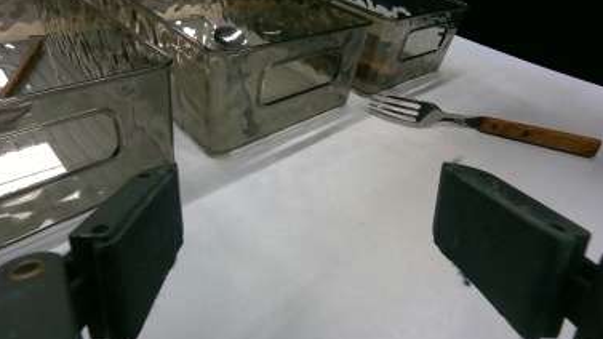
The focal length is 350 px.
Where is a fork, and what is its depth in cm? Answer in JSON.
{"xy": [410, 112], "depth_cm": 31.2}
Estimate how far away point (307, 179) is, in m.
0.24
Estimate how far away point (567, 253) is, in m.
0.06
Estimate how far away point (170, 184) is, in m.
0.09
